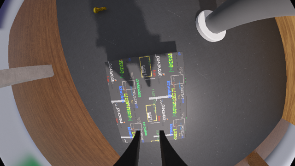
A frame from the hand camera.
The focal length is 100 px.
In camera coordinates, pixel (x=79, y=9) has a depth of 0.22 metres.
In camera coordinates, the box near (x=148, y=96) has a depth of 0.21 metres.
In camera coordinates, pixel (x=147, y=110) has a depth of 0.21 metres.
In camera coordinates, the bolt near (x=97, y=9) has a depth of 0.21 metres.
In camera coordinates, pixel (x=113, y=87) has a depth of 0.21 metres.
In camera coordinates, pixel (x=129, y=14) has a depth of 0.22 metres.
